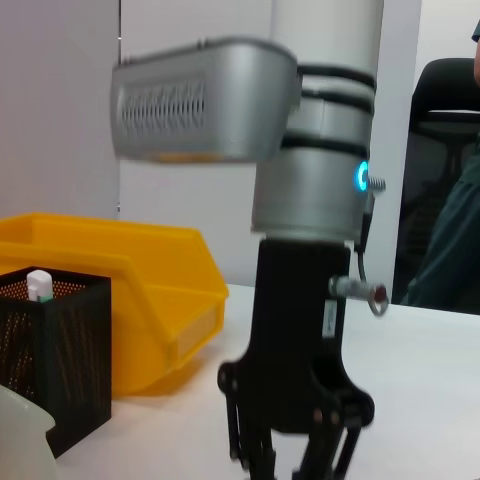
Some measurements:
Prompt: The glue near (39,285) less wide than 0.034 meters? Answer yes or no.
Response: Yes

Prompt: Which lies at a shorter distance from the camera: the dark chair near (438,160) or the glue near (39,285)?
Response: The glue

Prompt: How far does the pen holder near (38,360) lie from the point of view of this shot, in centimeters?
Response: 38.6 centimeters

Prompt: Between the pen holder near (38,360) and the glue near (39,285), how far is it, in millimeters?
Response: 48 millimeters

